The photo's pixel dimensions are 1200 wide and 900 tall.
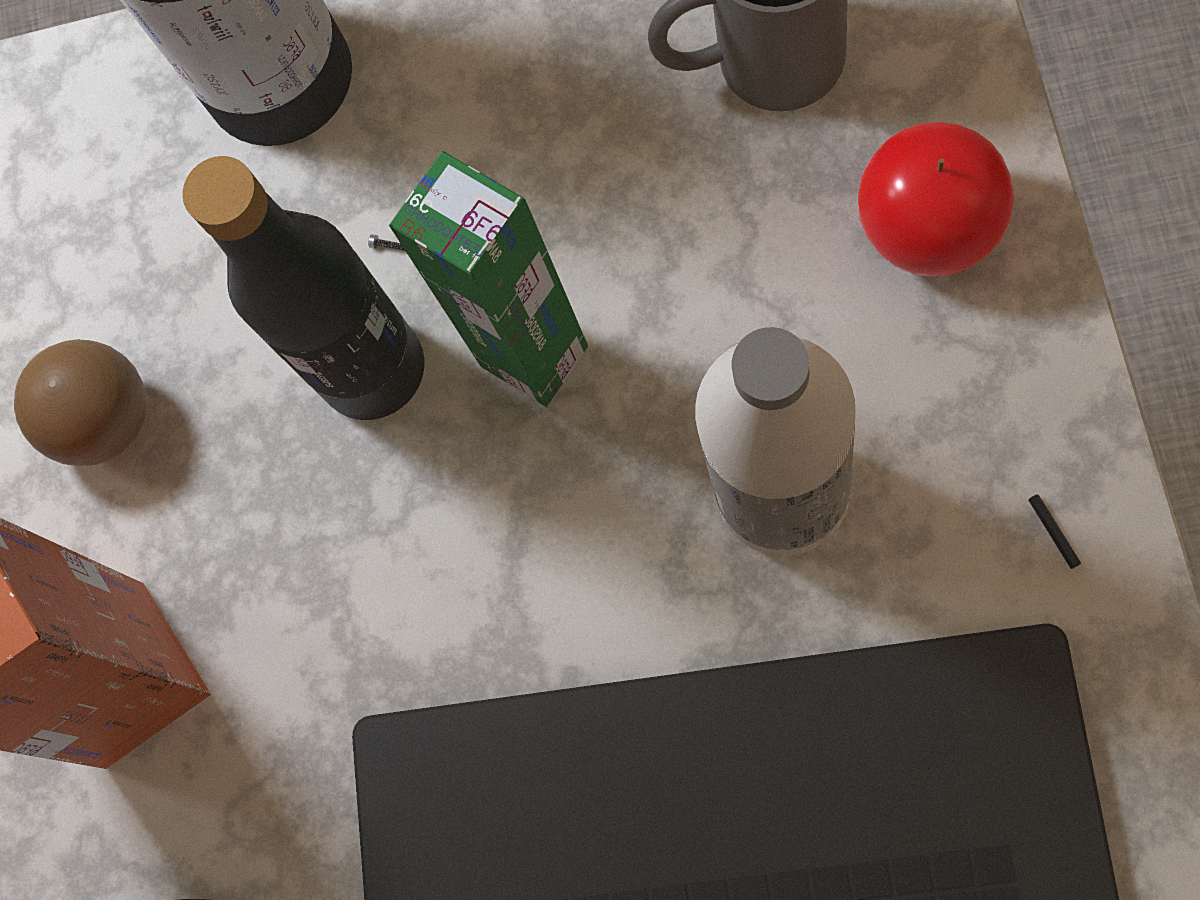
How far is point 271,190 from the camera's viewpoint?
91.6 centimetres

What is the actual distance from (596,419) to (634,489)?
0.04m

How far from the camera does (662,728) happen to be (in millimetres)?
798

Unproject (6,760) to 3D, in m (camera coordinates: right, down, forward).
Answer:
(-0.309, 0.161, 0.850)

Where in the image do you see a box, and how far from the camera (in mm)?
(492,276), 697 mm

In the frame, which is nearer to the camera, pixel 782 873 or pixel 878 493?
pixel 782 873

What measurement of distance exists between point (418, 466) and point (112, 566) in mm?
172

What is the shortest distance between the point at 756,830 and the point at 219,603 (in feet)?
0.99

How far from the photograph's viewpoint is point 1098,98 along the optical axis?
71.35 inches

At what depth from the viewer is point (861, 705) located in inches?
31.02

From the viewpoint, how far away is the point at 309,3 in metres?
0.85

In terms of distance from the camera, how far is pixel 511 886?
0.79 meters

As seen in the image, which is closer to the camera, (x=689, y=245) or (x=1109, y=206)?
(x=689, y=245)

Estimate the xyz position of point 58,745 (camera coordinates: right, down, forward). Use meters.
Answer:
(-0.256, 0.139, 0.771)

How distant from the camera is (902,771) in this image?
2.551ft

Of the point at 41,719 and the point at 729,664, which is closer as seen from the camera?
the point at 41,719

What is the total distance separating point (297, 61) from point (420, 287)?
135 mm

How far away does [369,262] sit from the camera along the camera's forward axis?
89.6cm
